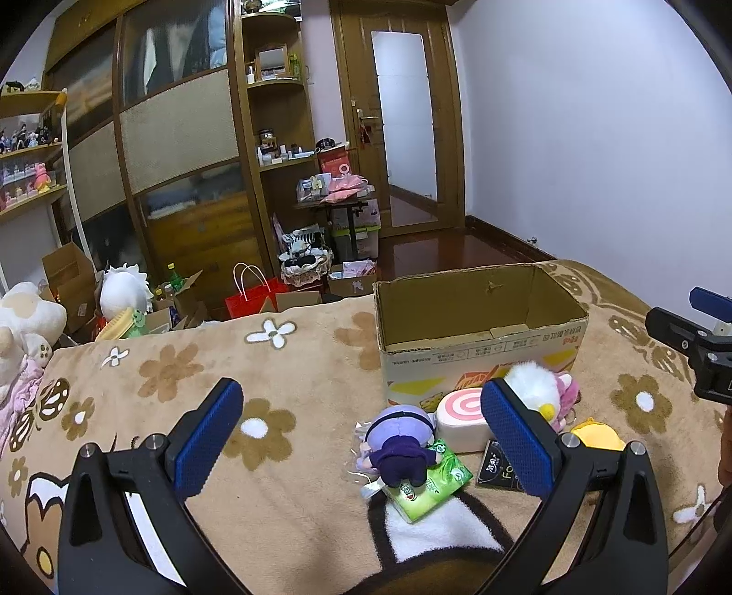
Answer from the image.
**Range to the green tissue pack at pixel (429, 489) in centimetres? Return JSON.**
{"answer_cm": 20.0}

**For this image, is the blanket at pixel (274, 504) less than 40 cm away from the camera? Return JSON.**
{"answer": true}

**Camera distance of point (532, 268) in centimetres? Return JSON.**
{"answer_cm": 35.4}

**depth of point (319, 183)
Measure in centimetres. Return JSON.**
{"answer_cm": 128.1}

